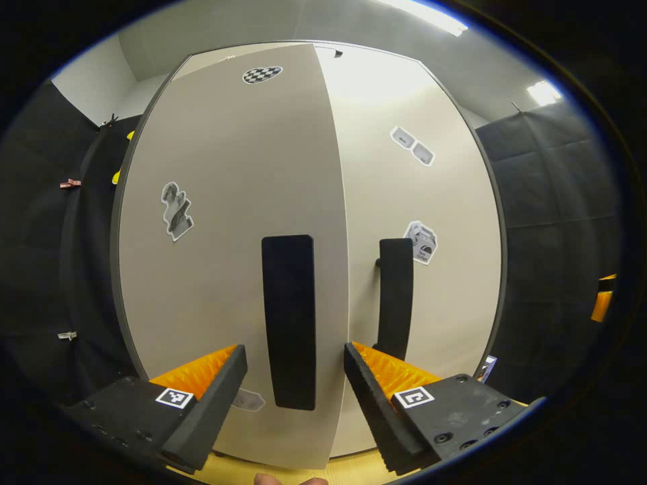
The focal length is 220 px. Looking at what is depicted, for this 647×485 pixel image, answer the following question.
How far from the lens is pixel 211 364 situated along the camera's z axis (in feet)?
0.317

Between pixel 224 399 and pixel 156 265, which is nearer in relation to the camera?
pixel 224 399

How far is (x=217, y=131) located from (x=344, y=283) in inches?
7.13

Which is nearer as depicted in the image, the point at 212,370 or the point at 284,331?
the point at 212,370

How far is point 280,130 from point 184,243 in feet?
0.432

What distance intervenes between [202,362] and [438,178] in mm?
278

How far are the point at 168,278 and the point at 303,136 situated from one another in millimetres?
177

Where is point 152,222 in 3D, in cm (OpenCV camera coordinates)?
(-15.9, -2.3, 15.6)

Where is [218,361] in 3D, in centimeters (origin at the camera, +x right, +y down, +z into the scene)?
(-6.3, 8.5, 10.3)

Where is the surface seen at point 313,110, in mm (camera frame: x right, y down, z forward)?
(-4, -122, 146)

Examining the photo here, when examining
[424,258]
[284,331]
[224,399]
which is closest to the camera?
[224,399]

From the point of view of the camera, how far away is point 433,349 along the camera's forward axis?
0.605 ft

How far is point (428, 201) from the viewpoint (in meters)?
0.199

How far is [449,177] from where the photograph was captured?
0.205 metres

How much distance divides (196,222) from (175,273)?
54mm

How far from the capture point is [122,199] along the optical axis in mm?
161

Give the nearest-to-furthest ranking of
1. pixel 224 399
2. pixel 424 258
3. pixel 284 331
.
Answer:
pixel 224 399
pixel 284 331
pixel 424 258

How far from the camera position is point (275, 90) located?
152 mm

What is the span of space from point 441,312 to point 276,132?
24.3 cm

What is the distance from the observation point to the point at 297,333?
0.136 metres

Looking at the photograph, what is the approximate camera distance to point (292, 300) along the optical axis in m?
0.137

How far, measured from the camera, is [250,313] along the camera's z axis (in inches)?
5.64

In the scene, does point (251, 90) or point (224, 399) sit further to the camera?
point (251, 90)
